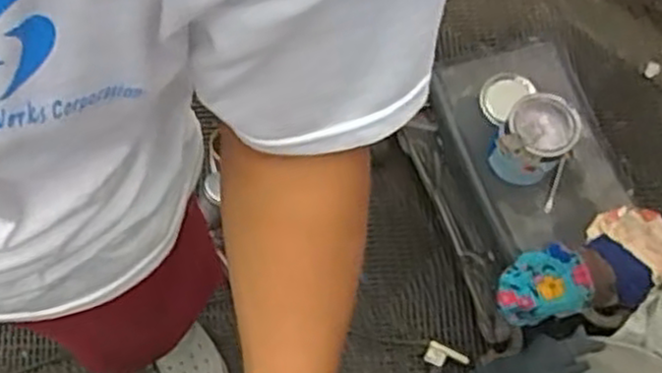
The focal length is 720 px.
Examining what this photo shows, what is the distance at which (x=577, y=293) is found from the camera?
1.15 meters

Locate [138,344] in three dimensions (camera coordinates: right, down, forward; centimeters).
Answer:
(-22.1, 18.1, 79.1)

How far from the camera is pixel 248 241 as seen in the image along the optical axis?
43.2 centimetres

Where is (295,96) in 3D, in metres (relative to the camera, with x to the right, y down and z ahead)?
(-0.019, -0.042, 0.360)

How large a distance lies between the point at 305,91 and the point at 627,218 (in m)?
0.98

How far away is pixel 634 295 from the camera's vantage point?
1.21 metres

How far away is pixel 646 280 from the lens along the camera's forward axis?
1194 mm

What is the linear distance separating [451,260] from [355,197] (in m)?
1.07

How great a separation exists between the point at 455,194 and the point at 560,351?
0.34 m

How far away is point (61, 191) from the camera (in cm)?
39.3

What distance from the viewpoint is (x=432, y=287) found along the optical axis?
1.47 metres

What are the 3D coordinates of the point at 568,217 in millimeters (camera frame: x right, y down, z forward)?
(370, 55, 1230)

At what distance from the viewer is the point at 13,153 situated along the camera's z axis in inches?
12.40

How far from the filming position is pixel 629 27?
1744 mm

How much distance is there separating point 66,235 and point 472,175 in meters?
0.92

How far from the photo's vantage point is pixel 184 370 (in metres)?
1.30
